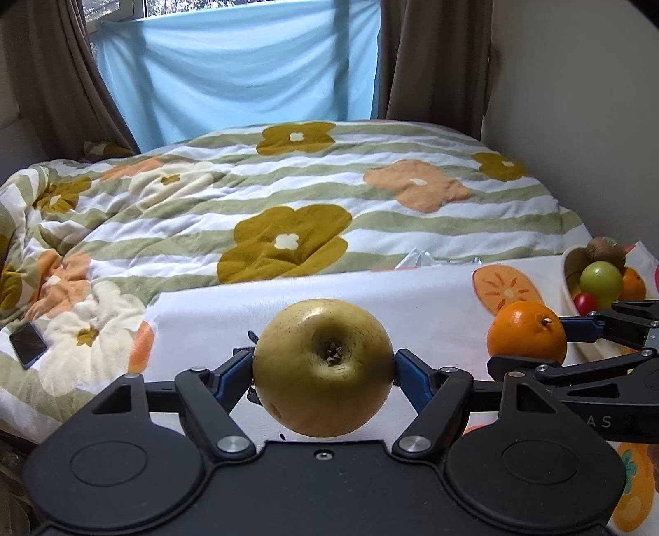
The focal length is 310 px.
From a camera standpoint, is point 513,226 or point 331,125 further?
point 331,125

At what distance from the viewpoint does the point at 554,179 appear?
0.867m

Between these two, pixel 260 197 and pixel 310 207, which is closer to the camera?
pixel 310 207

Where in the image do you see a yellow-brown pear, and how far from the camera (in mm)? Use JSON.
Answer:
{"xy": [323, 365], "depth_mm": 120}

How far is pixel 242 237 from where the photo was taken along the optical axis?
630 mm

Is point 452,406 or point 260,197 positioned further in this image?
point 260,197

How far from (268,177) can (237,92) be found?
28.13 inches

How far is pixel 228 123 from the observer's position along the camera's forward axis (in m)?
1.245

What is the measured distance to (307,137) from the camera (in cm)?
95.6

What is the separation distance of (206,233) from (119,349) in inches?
12.65

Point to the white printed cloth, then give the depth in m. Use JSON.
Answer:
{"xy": [412, 297], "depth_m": 0.267}

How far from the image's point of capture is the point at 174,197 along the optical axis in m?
0.737

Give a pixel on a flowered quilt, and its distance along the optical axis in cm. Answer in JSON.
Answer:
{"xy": [288, 198], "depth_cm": 70.9}

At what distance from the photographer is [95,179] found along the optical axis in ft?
2.587

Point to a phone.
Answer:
(28, 344)

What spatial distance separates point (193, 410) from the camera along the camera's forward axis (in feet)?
0.248

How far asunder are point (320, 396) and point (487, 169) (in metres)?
1.003

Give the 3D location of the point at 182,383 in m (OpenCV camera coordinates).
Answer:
(-0.047, 0.032, 0.090)

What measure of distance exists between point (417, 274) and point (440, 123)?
4.285 feet

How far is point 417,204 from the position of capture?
2.276 ft

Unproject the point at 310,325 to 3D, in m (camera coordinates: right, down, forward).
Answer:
(-0.006, 0.016, 0.124)
